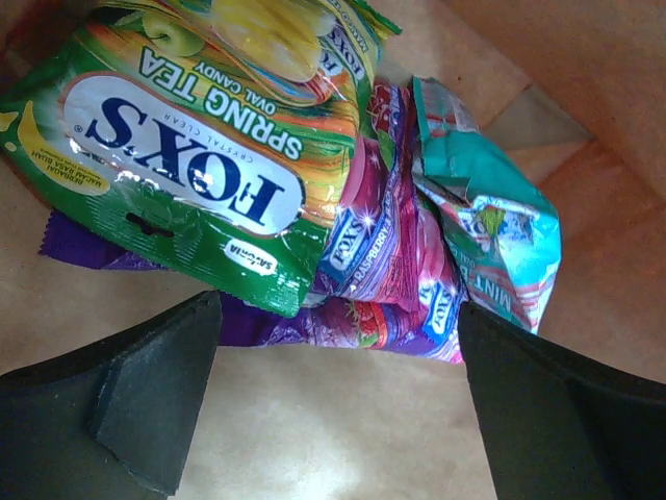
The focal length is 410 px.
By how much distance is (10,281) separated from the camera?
0.503ft

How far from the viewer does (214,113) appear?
0.561ft

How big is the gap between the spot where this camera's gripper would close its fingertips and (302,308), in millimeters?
59

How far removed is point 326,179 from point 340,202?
0.57 inches

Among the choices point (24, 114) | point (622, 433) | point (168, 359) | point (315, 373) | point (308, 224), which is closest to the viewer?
point (622, 433)

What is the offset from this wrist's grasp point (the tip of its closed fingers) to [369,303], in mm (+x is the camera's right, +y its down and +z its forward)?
(17, 8, 69)

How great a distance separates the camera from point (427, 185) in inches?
8.28

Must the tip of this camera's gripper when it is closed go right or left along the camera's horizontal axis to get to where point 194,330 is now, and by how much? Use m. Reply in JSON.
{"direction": "left", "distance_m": 0.043}

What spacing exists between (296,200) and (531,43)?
0.471 feet

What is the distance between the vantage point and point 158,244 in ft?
0.572

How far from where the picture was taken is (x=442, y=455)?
24.9 cm

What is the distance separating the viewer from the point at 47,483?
0.067m

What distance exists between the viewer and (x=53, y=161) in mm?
152

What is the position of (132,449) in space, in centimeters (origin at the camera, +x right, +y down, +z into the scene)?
(-4.5, 4.3, 8.8)

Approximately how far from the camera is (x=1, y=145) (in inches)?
5.78

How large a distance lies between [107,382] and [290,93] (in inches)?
5.65

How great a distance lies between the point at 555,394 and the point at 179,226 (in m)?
0.151

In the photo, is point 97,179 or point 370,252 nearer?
point 97,179

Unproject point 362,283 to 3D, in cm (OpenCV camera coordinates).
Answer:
(1.2, 1.5, 20.7)

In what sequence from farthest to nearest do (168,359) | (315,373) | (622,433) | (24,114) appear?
1. (315,373)
2. (24,114)
3. (168,359)
4. (622,433)

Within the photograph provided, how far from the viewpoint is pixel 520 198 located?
19.9 centimetres

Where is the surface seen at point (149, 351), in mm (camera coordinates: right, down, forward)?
(-44, 23, 94)

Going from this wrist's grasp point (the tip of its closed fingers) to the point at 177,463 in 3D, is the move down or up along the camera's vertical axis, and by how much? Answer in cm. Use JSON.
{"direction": "down", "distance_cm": 4.0}

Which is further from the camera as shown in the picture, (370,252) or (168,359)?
(370,252)

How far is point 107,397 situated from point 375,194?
15.6cm

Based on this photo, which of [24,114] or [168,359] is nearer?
[168,359]
